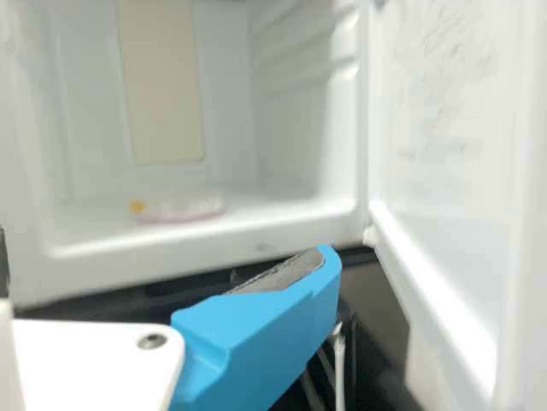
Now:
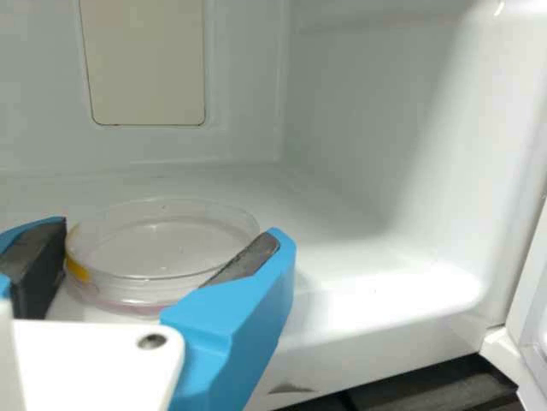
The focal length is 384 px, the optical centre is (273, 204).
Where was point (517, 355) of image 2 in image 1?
[373, 230]
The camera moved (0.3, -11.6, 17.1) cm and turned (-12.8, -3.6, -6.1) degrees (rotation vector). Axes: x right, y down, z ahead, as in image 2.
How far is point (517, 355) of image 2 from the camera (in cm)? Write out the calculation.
In image 1: (373, 230)
Lens distortion: small
Without the rotation = (373, 230) rotated by (12.8, 3.6, 6.1) degrees = (401, 156)
Shift in y = 156 - 355 = -199 px
Pixels from centre = 156 - 204 = -48 px
Depth = (focal length · move down - pixels from centre · move ahead) / shift = (384 · (-11.6) - (-48) · 17.1) / (-199) = (-4454.4 - (-820.8)) / (-199) = -3633.6 / (-199) = 18.3 cm
